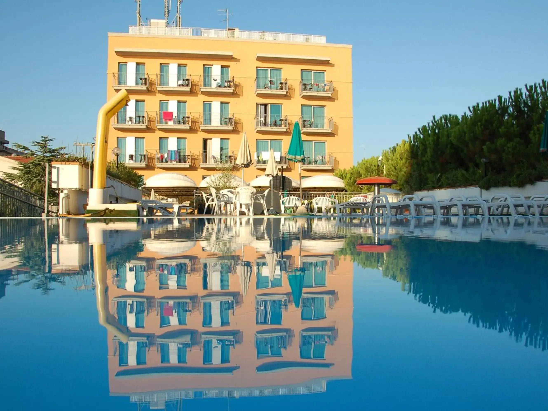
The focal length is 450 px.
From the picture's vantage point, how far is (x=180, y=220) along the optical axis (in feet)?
32.8

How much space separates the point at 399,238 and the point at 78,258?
9.09 ft

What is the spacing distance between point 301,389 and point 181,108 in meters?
28.4

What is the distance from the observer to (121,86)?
27165mm

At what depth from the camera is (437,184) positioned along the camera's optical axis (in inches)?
642

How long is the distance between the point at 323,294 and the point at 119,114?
91.2 ft

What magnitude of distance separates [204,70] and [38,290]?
27993 mm

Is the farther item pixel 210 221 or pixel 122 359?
pixel 210 221

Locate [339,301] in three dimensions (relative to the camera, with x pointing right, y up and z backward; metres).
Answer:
(0.22, -0.32, -1.50)

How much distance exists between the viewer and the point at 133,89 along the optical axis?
27042mm

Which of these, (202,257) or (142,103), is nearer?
(202,257)

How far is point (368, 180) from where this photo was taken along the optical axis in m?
15.8

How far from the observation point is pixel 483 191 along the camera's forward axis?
44.3 feet

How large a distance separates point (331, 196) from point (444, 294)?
17.7m

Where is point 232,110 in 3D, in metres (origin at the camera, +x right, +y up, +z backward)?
(-2.61, 5.90, -28.26)

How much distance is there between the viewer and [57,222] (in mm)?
8466

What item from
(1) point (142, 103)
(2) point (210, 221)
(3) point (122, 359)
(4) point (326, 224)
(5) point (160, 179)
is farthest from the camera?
(1) point (142, 103)

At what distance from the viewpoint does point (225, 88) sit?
27.7 meters

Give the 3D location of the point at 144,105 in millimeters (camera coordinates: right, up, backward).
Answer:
(-7886, 6112, -27559)

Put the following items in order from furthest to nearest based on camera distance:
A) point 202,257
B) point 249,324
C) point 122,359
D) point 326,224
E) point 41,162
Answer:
point 41,162 > point 326,224 > point 202,257 > point 249,324 > point 122,359

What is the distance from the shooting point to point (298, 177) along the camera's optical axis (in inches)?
1096

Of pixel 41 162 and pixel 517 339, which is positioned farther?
pixel 41 162

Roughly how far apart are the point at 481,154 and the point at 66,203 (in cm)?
1230
